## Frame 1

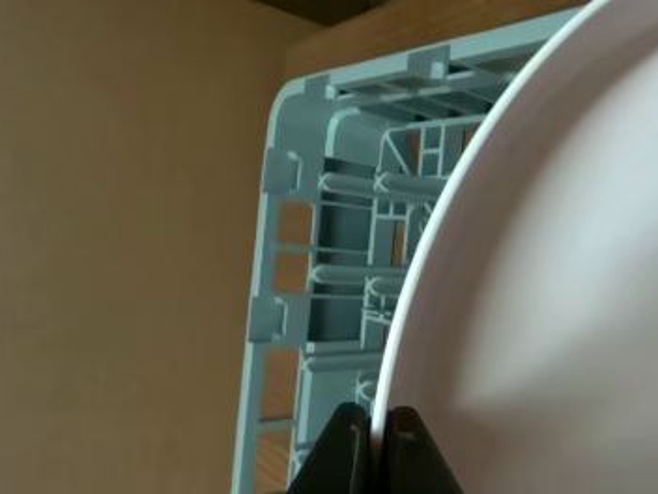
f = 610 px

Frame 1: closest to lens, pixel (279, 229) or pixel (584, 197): Pixel (584, 197)
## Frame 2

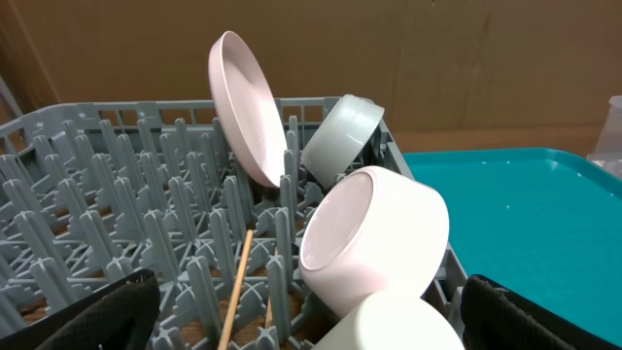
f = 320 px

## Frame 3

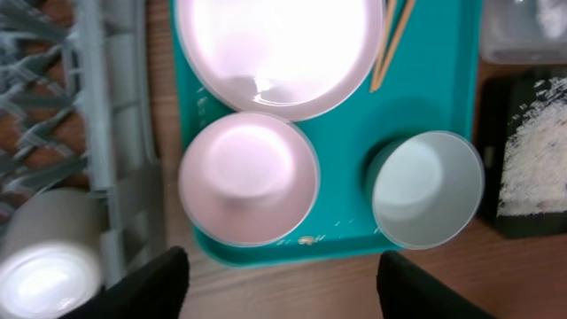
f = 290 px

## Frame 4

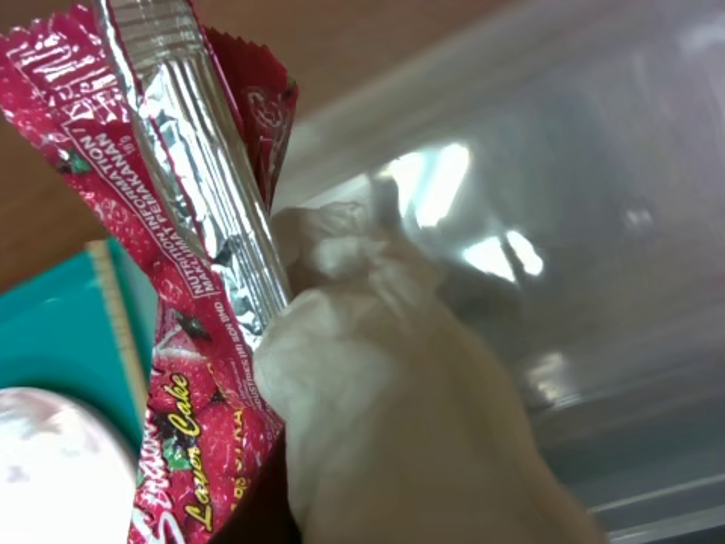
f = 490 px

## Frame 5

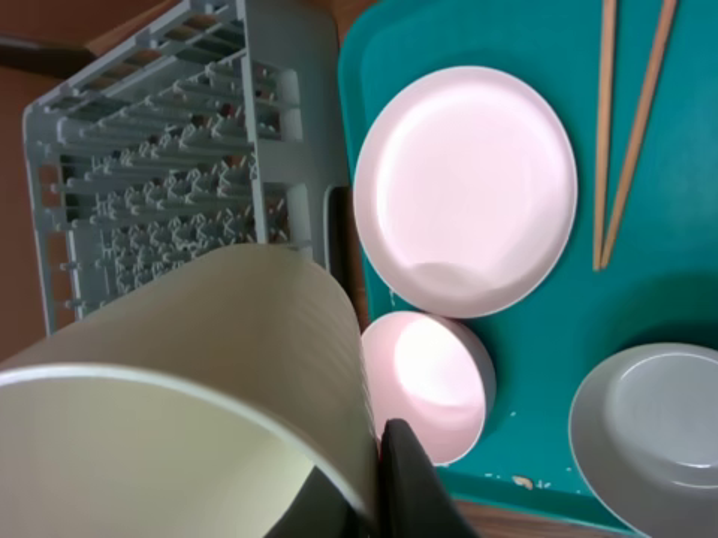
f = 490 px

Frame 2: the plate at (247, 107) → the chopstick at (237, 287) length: 0.225 meters
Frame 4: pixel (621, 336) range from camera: 0.266 meters
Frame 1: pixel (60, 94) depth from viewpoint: 0.505 meters
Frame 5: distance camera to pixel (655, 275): 0.299 meters
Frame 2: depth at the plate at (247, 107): 0.401 meters
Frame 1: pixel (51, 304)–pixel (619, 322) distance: 0.474 meters
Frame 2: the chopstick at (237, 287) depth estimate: 0.269 meters
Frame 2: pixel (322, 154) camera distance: 0.337 meters
